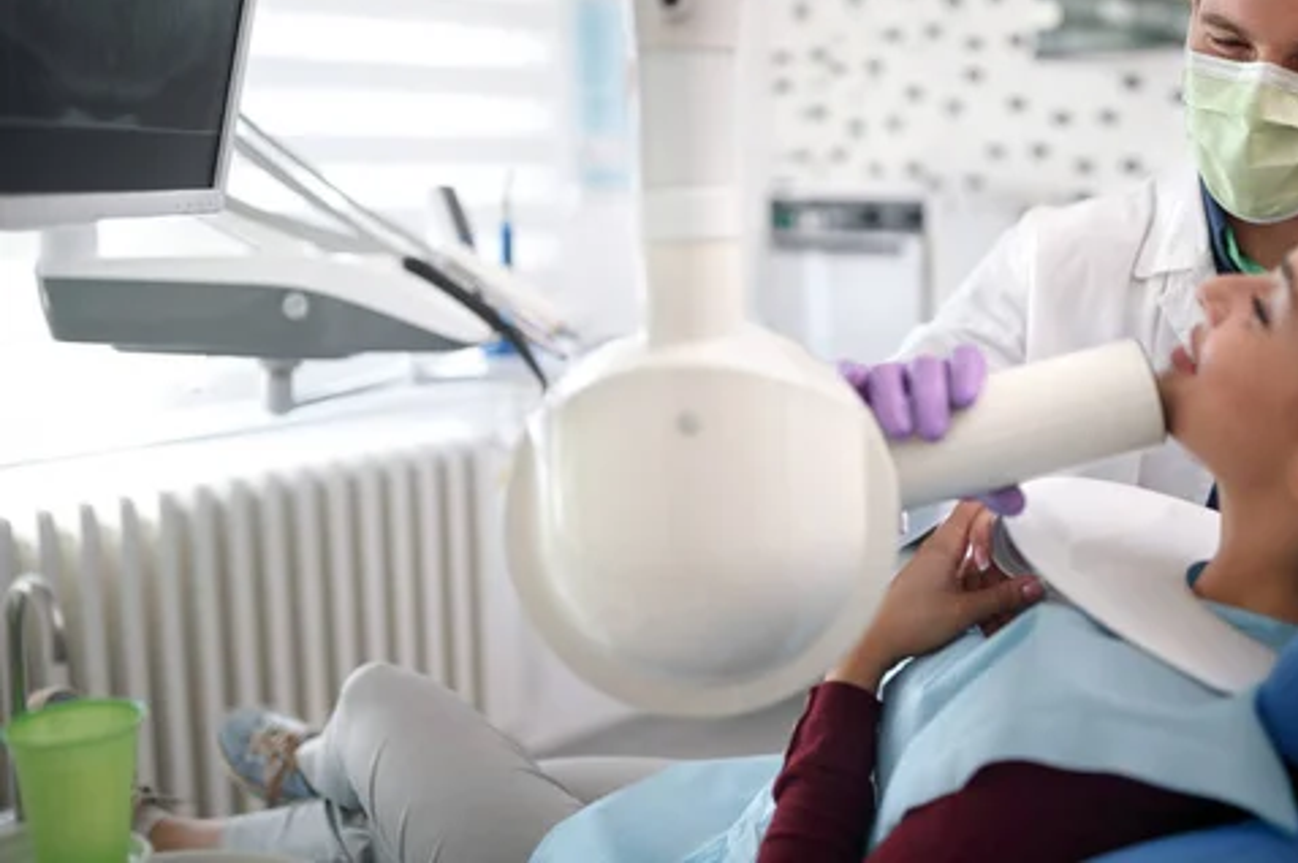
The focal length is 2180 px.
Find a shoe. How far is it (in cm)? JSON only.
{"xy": [264, 755], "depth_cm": 200.4}
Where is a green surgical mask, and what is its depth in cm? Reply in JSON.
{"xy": [1272, 134], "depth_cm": 173.9}
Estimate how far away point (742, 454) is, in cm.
110.4
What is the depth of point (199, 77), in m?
1.667
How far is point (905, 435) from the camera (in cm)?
121.6
